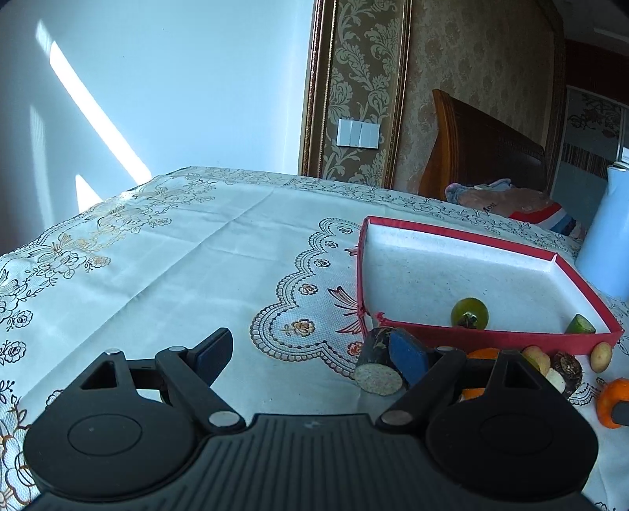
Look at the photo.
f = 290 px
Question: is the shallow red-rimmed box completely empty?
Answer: no, there's stuff in it

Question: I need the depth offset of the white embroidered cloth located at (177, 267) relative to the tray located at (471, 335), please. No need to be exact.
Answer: 9 centimetres.

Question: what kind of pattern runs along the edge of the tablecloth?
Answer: a floral, vine-like pattern

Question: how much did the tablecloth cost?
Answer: can't tell from the photo

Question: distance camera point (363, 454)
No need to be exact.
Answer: 5 centimetres.

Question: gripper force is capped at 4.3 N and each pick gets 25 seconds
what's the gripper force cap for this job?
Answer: 4.3 N

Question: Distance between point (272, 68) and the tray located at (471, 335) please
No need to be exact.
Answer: 84 centimetres.

